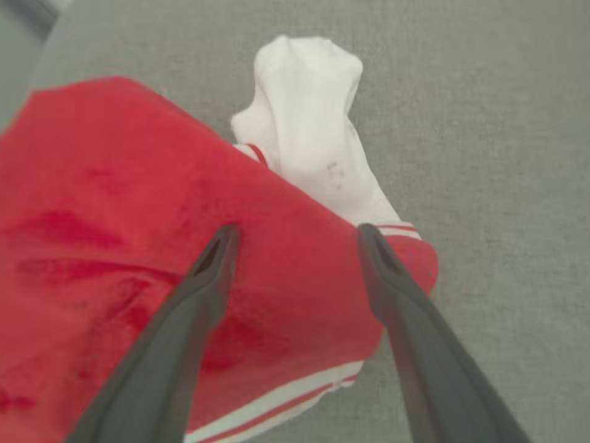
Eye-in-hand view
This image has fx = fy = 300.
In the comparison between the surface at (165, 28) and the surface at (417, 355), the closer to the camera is the surface at (417, 355).
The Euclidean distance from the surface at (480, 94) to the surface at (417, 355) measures 17.9 cm.
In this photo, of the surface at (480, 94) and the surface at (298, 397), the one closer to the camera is the surface at (298, 397).
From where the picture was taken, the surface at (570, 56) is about 17.9 cm away.
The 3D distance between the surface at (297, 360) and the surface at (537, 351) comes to 12.3 cm.
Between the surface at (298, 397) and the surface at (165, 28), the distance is 25.2 cm.
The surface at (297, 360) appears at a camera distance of 12.7 cm.
